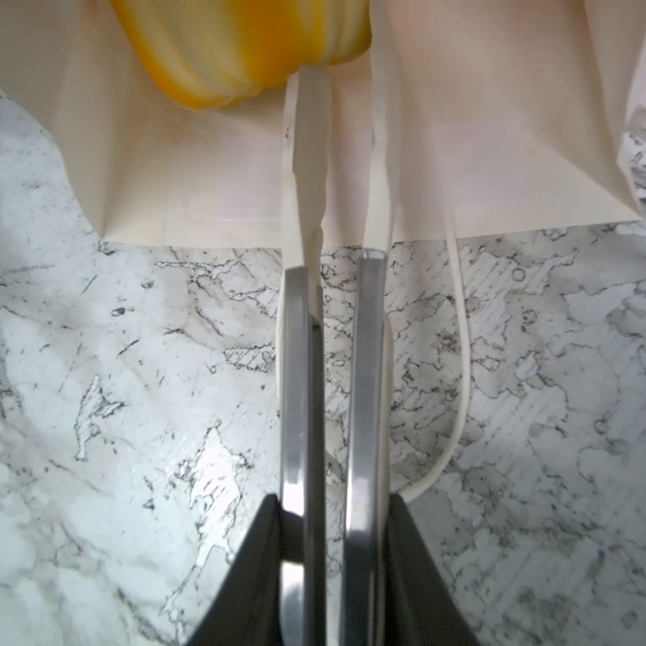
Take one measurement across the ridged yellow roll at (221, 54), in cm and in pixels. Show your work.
True size ≈ 6.7 cm
Endpoints: (138, 54), (357, 54)
Size in pixels = 357 - 138 = 219 px
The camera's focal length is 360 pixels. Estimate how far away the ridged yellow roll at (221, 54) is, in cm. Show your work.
Depth = focal length × true size / size in pixels = 360 × 6.7 / 219 = 11.0 cm
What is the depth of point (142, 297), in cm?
15.9
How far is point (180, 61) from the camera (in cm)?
10.7
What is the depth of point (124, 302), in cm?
15.9
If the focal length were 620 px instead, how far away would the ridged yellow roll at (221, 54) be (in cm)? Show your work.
Depth = focal length × true size / size in pixels = 620 × 6.7 / 219 = 19.0 cm
